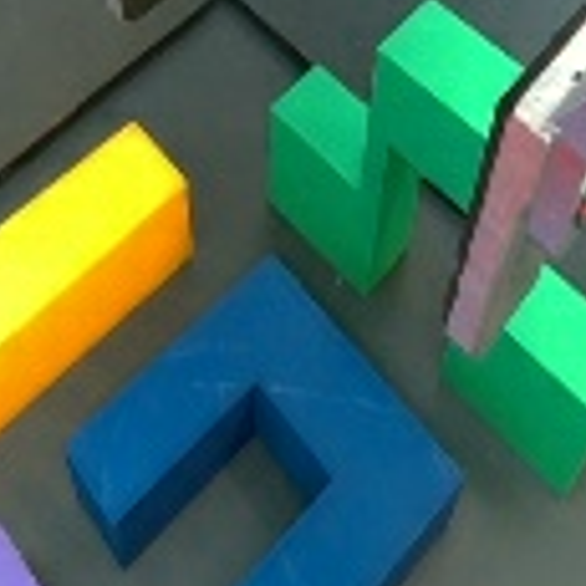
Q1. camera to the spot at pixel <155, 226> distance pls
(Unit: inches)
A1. 12.8

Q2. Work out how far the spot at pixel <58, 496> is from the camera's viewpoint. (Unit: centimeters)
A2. 30.0

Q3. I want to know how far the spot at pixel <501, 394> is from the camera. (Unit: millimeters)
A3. 310

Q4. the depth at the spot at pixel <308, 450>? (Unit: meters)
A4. 0.284

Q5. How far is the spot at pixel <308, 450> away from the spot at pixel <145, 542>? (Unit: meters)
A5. 0.065

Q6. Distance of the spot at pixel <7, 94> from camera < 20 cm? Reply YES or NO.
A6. NO

